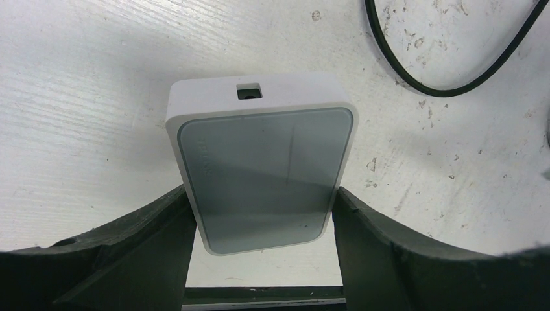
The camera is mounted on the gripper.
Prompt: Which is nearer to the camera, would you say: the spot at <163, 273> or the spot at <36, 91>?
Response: the spot at <163, 273>

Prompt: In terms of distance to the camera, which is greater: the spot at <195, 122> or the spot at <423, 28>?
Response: the spot at <423, 28>

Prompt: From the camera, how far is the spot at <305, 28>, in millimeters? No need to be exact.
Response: 195 millimetres

